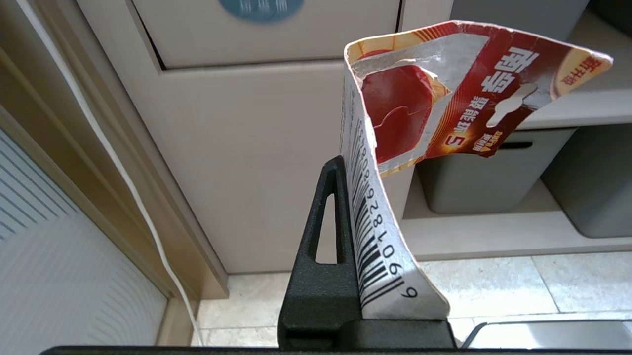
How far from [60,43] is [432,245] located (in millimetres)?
806

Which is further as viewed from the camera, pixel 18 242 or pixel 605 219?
pixel 605 219

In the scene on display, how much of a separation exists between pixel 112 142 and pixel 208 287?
0.460 metres

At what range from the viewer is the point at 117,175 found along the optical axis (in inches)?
17.93

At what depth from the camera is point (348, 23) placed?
38.2cm

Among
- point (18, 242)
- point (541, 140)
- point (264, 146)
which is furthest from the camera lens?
point (541, 140)

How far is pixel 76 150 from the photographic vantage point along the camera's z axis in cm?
41.7

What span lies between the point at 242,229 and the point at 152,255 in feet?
0.569

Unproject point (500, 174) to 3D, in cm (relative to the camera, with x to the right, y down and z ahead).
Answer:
(42.5, -1.5, 74.5)

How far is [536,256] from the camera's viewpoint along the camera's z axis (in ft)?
2.714

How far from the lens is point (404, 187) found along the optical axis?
59.3 cm

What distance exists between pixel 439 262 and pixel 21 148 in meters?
0.839

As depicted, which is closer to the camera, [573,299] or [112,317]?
[112,317]

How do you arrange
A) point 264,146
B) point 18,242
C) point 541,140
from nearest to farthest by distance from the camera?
point 18,242
point 264,146
point 541,140

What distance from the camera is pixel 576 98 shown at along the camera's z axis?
0.534m

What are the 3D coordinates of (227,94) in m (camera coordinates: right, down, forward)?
(-0.118, -0.115, 0.432)

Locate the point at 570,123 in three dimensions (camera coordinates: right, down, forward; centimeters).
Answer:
(40.0, -9.1, 50.9)

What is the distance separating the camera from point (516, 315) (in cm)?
73.6

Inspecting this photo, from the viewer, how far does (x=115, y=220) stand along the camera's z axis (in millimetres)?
497

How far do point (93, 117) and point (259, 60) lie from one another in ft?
0.677

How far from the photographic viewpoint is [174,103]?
1.435 feet

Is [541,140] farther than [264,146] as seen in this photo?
Yes

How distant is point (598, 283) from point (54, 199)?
1.092m
